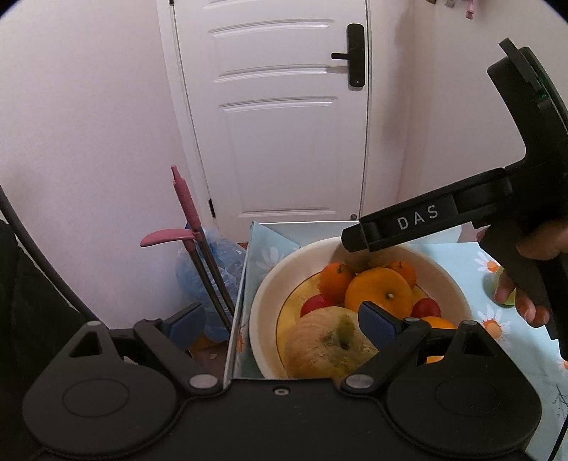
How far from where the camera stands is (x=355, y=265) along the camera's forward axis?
0.25 metres

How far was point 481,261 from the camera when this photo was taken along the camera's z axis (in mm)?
277

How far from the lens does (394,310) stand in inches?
7.39

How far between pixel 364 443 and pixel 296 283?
0.23 m

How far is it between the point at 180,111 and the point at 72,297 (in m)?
0.96

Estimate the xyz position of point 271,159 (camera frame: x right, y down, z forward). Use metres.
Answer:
(-0.050, -0.386, 1.145)

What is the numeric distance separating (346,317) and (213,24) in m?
1.12

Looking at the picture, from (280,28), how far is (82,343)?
110.6 cm

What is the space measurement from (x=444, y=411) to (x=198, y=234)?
17.31 inches

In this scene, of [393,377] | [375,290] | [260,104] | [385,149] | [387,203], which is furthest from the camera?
[387,203]

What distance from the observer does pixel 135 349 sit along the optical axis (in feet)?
0.28

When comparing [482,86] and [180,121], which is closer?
[482,86]

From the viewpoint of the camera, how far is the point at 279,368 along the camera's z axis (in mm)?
192

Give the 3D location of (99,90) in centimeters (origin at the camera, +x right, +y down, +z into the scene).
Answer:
(-50.3, -42.7, 50.4)

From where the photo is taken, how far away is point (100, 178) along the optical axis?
0.58 m

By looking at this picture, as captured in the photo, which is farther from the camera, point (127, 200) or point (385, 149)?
point (385, 149)

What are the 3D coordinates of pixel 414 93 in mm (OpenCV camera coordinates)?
(545, -628, 863)

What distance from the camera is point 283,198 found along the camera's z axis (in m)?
1.29

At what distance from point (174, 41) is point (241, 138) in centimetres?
54.3

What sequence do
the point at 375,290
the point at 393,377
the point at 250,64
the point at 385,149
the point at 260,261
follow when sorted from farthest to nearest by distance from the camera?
the point at 385,149 > the point at 250,64 > the point at 260,261 > the point at 375,290 > the point at 393,377

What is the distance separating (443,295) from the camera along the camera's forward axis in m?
0.23

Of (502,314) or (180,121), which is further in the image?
(180,121)

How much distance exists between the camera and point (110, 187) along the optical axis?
625 mm
